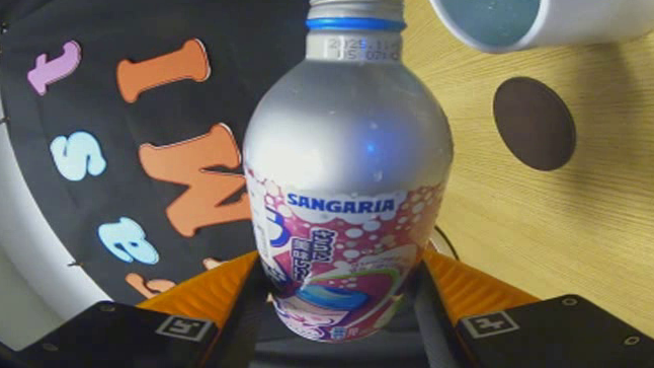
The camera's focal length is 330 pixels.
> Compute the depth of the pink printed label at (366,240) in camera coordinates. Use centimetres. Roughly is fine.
9
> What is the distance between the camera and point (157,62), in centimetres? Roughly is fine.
71
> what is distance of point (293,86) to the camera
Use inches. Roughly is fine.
3
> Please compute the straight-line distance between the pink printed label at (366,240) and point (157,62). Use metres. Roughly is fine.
0.84
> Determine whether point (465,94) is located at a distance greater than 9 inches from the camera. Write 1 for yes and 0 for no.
1
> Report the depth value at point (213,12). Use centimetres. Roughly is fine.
68
